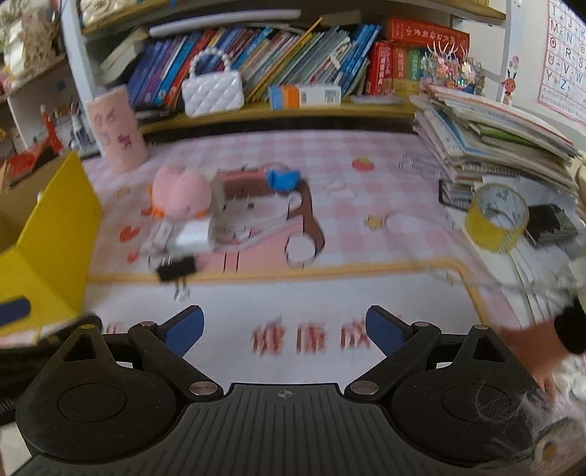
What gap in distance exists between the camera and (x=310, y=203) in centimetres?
34.2

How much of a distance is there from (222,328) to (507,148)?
0.43 metres

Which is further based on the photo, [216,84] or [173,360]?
[216,84]

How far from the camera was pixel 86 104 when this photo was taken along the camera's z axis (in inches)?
13.75

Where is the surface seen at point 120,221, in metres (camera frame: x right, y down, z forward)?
(-0.236, -0.031, 0.347)

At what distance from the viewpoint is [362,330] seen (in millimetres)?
218

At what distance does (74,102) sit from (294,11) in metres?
0.72

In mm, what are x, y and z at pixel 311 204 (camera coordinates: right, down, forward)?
(36, -49, 340)

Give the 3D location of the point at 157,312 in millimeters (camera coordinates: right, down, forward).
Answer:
(-123, 68, 242)

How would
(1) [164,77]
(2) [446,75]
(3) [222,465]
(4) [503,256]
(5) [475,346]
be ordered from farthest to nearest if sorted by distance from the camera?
(1) [164,77], (2) [446,75], (4) [503,256], (5) [475,346], (3) [222,465]

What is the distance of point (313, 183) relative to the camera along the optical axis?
371 millimetres

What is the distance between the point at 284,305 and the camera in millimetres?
242

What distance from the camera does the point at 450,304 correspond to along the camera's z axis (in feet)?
0.74

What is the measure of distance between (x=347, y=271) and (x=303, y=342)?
0.285 feet

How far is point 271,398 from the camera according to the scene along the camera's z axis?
5.3 cm

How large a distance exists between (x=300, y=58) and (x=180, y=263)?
1.548ft

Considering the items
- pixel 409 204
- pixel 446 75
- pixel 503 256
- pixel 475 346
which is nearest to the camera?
pixel 475 346

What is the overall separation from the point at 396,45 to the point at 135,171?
620mm

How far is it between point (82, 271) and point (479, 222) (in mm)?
481

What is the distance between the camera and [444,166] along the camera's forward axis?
380 mm

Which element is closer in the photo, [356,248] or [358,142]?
[356,248]

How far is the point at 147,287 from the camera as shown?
0.26 meters

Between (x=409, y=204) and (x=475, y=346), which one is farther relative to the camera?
(x=409, y=204)
